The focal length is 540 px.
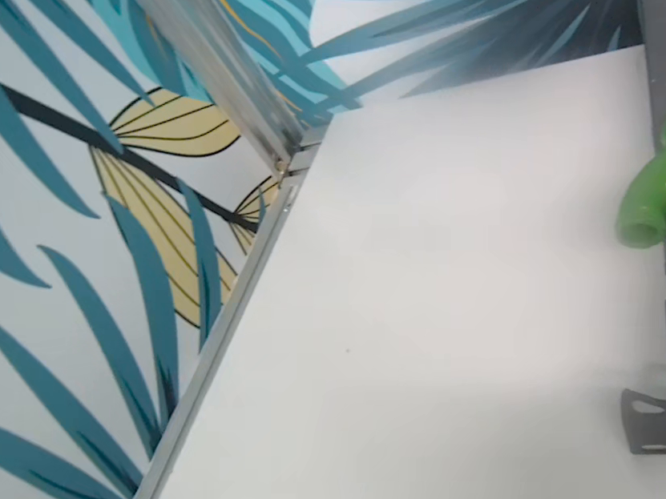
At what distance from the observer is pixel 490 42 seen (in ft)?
1.335

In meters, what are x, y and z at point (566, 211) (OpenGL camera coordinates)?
(0.131, 0.022, -0.286)

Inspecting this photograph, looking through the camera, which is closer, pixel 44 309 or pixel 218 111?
pixel 44 309

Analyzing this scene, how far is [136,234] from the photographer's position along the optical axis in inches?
17.28

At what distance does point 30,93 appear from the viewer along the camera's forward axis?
0.400 m

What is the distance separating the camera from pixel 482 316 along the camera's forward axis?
10.75 inches

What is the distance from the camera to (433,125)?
40.4cm

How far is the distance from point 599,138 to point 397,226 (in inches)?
5.38

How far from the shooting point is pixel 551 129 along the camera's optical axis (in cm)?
33.4

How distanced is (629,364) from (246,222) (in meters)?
0.376

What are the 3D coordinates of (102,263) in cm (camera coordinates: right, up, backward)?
(-14.0, -1.2, -41.4)

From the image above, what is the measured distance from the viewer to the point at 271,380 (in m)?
0.329

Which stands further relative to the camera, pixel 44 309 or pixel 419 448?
pixel 44 309

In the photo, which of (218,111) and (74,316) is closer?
(74,316)

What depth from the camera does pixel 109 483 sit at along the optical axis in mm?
389

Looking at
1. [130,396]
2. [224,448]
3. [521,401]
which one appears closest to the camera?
[521,401]

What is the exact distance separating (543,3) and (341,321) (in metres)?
0.250

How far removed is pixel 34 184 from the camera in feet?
1.284

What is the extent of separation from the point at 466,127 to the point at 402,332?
16.1 cm

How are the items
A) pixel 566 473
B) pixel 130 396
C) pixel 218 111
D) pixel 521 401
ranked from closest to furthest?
pixel 566 473 < pixel 521 401 < pixel 130 396 < pixel 218 111

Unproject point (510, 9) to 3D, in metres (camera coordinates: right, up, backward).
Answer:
(0.127, 0.160, -0.384)

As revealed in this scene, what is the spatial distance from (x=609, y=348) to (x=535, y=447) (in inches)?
2.18

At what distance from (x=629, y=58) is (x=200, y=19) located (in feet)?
1.052
